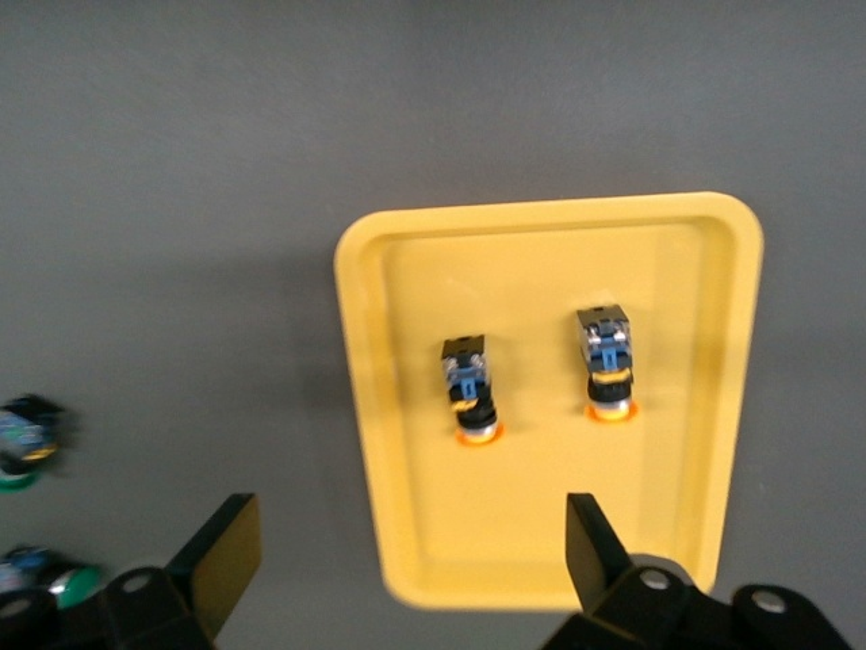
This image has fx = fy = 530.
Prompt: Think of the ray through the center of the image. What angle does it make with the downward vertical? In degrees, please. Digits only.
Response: 21

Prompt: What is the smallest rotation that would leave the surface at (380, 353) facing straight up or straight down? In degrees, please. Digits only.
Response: 66

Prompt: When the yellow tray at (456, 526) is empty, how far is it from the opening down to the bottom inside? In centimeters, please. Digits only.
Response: 2.7

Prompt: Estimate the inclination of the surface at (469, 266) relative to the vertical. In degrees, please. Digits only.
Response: 89

